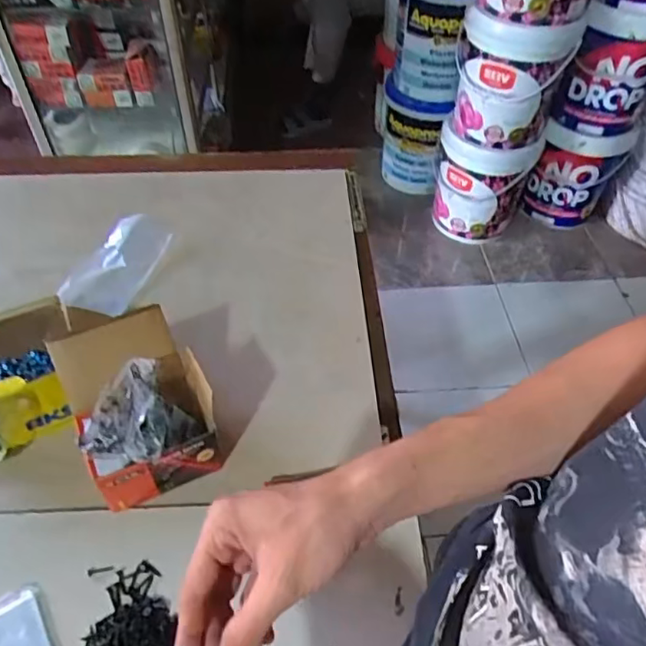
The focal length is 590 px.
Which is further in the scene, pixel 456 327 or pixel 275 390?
pixel 456 327

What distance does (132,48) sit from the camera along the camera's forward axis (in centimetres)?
142.4

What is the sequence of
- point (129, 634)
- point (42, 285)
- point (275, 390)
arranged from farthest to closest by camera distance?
point (42, 285) > point (275, 390) > point (129, 634)

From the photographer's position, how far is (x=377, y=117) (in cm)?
239.5

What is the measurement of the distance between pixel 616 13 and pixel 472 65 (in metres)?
0.38

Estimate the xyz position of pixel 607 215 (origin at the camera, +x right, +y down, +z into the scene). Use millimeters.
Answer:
(1004, -378, 2077)

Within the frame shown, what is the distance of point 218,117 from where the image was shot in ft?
7.21

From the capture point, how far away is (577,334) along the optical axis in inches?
70.50

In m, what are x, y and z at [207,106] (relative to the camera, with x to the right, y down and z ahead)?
(-0.435, -0.816, 2.213)

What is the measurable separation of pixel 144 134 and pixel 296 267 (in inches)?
36.80

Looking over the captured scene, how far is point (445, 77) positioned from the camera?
1.90 m

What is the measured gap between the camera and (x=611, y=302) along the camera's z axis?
188.2 cm

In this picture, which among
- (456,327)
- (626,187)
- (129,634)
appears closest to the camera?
(129,634)

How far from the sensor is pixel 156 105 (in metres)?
1.46

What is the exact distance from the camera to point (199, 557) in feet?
1.06

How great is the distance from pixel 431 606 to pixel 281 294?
1.562 ft

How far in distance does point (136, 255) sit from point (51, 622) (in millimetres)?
494

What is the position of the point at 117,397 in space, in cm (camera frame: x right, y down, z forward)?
(-19.7, 7.2, 56.3)

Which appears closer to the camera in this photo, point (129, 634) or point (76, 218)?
point (129, 634)

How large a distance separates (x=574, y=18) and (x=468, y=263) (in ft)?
2.66

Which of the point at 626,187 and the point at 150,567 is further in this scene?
the point at 626,187

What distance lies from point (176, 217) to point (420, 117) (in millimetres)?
1311

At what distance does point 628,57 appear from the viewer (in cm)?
165.9
